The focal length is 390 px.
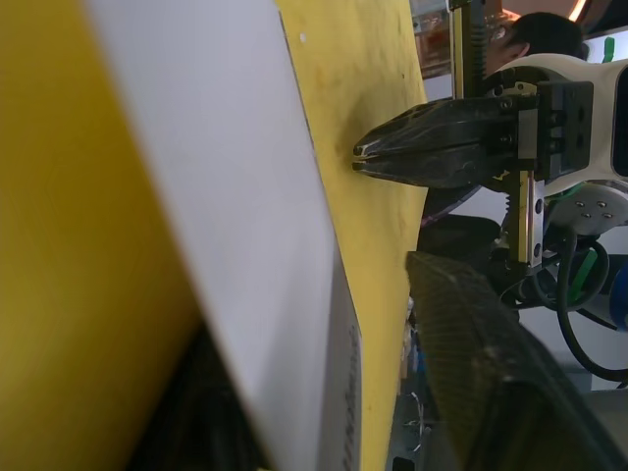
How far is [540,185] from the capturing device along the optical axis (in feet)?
0.52

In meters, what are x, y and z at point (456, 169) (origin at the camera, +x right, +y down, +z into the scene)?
(0.053, -0.025, 0.143)

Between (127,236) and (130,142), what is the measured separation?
0.01 meters

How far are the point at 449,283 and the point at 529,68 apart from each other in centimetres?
14.3

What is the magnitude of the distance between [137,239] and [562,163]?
0.519 ft

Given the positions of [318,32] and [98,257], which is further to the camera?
[318,32]

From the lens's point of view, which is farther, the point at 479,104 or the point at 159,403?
the point at 479,104

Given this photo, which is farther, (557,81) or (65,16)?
(557,81)

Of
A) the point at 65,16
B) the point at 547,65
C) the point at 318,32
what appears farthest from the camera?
the point at 547,65

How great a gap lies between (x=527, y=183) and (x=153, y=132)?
153mm

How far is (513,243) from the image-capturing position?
17.4 centimetres

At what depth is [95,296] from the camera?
51mm

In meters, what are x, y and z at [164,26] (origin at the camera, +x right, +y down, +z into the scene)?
(-0.021, -0.030, 0.054)

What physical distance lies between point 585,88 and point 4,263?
18.8 cm

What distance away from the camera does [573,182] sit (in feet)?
0.54

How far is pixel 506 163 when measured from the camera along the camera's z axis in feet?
0.51

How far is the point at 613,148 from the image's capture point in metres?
0.16

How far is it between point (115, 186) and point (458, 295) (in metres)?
0.06

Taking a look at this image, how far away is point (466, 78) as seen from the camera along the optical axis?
0.588 ft

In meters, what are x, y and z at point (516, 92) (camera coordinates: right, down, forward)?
(0.086, -0.062, 0.163)

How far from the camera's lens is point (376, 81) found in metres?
0.17

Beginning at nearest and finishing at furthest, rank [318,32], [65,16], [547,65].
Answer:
[65,16] → [318,32] → [547,65]

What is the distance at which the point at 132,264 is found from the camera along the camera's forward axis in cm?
5.6
